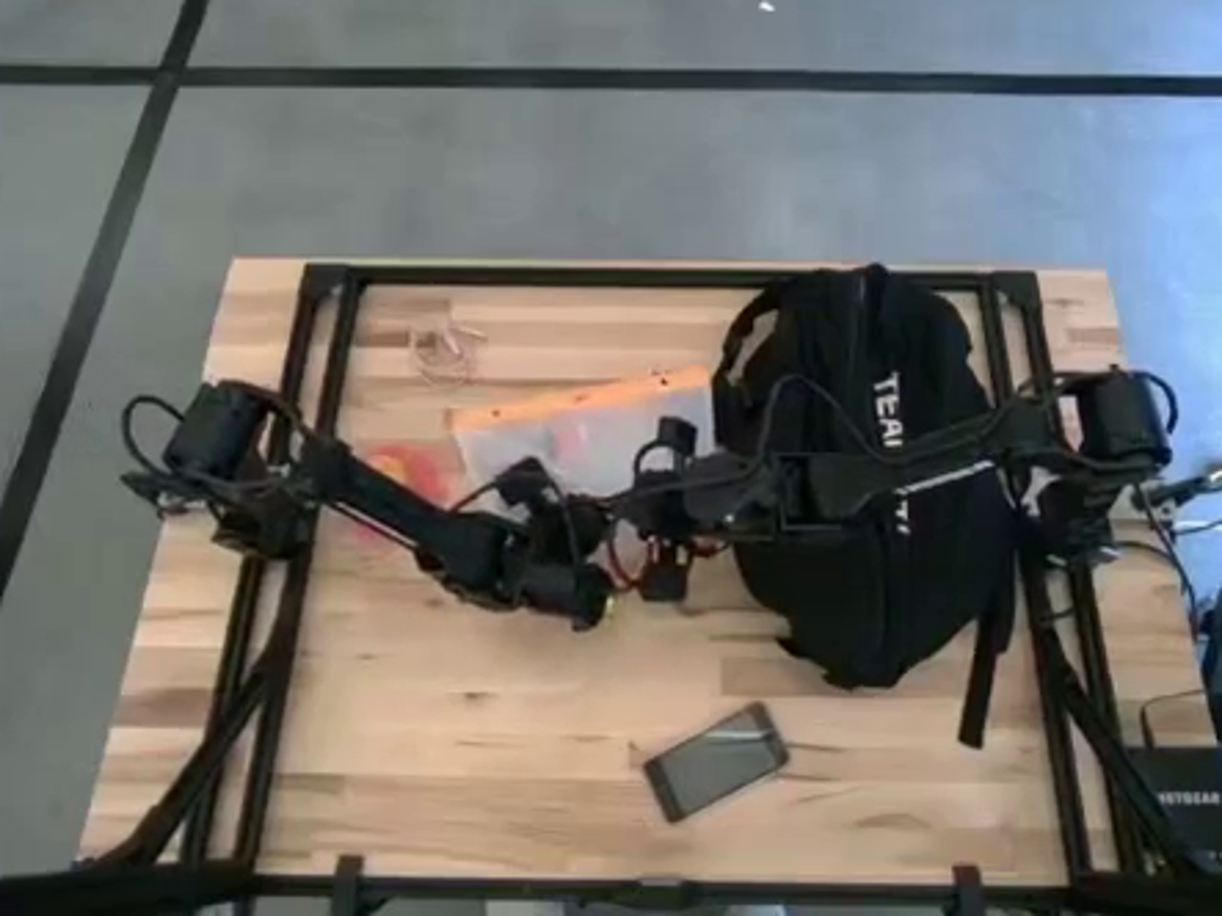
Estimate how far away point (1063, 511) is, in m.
0.90
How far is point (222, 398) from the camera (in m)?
0.69
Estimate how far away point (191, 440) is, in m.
0.68
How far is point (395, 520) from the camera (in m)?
0.75
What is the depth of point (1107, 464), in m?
0.69
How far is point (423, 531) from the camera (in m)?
0.78
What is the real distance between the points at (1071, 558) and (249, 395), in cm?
81.4
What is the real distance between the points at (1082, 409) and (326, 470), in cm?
61.2
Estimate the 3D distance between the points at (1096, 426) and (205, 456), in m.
0.70
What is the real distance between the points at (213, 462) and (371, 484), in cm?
11.9
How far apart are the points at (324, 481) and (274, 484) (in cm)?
3.7
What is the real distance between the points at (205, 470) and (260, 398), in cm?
7.0
